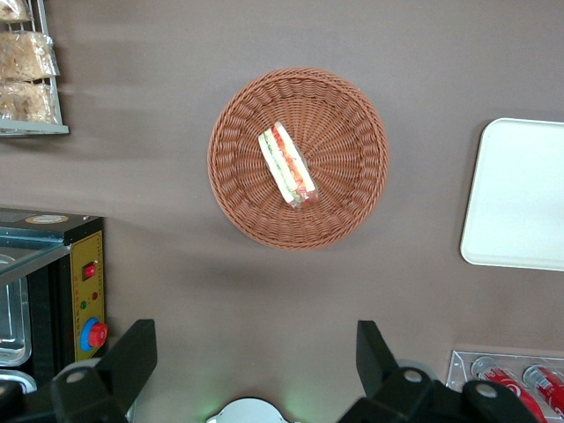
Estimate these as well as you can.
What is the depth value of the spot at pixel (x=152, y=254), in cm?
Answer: 64.6 cm.
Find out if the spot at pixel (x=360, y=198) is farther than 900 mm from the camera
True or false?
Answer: False.
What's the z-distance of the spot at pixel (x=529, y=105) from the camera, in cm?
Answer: 58.4 cm, roughly.
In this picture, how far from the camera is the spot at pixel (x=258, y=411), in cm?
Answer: About 67.5 cm.
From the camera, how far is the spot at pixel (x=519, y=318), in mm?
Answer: 666 mm.
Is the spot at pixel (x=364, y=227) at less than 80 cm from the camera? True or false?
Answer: True.
